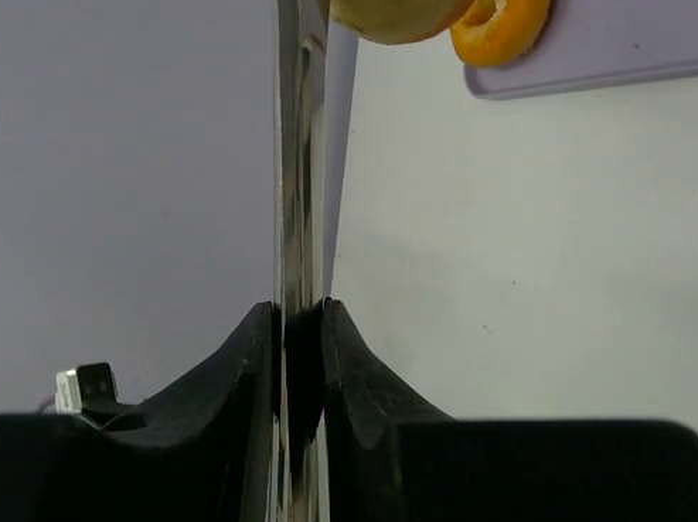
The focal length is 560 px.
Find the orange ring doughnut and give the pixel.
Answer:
(506, 9)

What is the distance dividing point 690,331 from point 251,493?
27.8 centimetres

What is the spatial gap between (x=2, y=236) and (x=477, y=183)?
0.55m

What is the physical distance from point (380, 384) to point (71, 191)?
26.41 inches

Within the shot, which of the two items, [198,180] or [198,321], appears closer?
[198,180]

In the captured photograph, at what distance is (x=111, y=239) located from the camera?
689 mm

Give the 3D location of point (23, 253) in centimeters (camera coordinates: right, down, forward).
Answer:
(-39.6, -0.8, 65.7)

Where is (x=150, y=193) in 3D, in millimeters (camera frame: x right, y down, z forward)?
(-250, -86, 692)

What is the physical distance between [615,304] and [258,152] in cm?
50.6

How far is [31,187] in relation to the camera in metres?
0.64

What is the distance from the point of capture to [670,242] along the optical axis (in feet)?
0.99

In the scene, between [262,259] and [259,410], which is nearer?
[259,410]

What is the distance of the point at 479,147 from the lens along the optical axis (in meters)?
0.46

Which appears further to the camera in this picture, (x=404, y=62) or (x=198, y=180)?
(x=198, y=180)

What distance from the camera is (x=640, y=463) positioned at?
34 mm

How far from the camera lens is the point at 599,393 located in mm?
344

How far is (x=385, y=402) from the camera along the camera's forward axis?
0.08 metres

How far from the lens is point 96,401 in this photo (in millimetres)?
436
